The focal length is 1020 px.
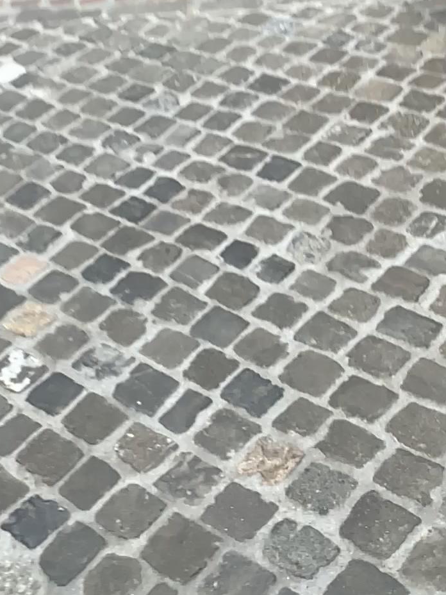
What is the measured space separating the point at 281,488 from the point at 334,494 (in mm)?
86

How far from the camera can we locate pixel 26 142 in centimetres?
273

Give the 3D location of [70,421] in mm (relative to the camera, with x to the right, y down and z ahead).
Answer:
(-282, 226, 1914)

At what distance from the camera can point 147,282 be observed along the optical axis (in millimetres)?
2205

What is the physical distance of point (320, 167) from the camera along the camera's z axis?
2.48 meters

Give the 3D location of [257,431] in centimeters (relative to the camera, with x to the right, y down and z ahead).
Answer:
(6, 23, 184)

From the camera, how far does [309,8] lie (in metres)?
3.23

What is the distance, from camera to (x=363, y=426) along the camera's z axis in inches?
71.8

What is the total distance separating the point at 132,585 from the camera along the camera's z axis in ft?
5.37

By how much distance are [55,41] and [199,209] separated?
114 centimetres

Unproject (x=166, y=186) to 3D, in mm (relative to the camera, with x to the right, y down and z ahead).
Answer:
(-139, -271, 2486)

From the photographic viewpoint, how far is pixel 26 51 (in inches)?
125

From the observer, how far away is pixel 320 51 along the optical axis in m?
2.96

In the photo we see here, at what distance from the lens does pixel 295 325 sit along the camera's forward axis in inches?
80.5
